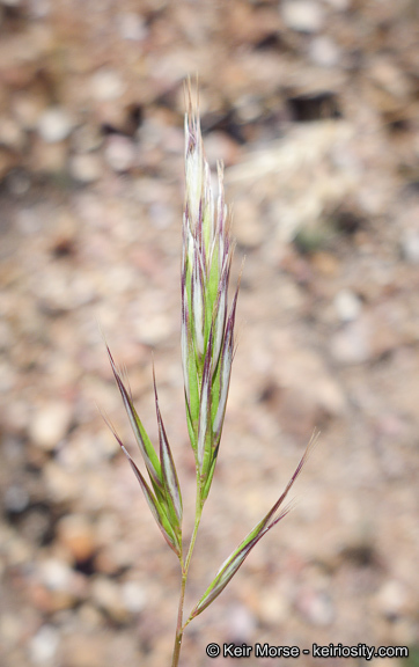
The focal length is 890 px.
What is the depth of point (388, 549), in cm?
20.8
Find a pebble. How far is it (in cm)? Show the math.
Pixel: (50, 424)
Edges: (36, 444), (65, 403)
Apparent span = √((65 - 36)² + (444 - 403)²) = 50 px
Real span ≈ 1.2 cm
Depth = focal length · real span / apparent span = 890 · 1.2 / 50 = 21.4 cm
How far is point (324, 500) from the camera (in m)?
0.213
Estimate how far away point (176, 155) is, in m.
0.253
